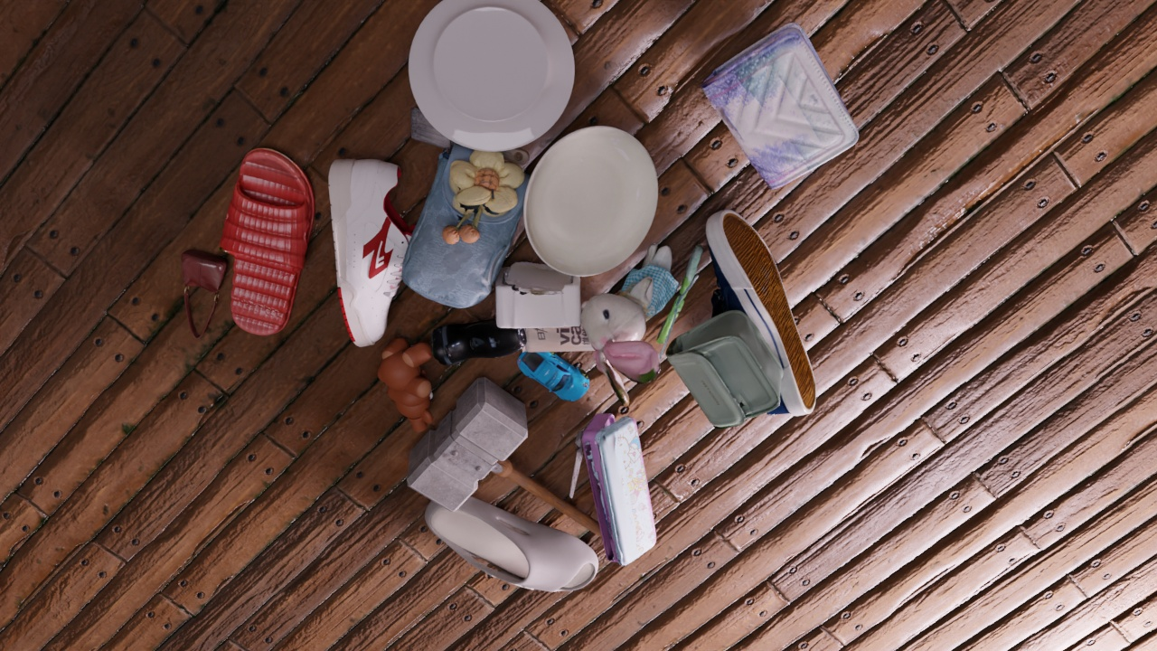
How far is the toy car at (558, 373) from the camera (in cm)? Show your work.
Opposite edges: (521, 352), (585, 394)
True size across the line of sight ≈ 10.1 cm
Apparent size = √((585 − 521)² + (394 − 352)²) = 77 px
Focal length ≈ 830 px
Distance = focal length × true size / apparent size = 830 × 10.1 / 77 = 108.9 cm
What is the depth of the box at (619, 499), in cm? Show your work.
Opposite edges: (605, 414), (634, 561)
True size across the line of sight ≈ 20.6 cm
Apparent size = √((634 − 605)² + (561 − 414)²) = 150 px
Distance = focal length × true size / apparent size = 830 × 20.6 / 150 = 114.0 cm
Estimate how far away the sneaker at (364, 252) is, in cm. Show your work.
Opposite edges: (356, 159), (373, 344)
True size across the line of sight ≈ 23.1 cm
Apparent size = √((373 − 356)² + (344 − 159)²) = 186 px
Distance = focal length × true size / apparent size = 830 × 23.1 / 186 = 103.1 cm
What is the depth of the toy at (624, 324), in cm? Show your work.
Opposite edges: (668, 246), (624, 405)
True size across the line of sight ≈ 19.9 cm
Apparent size = √((668 − 624)² + (405 − 246)²) = 165 px
Distance = focal length × true size / apparent size = 830 × 19.9 / 165 = 100.1 cm
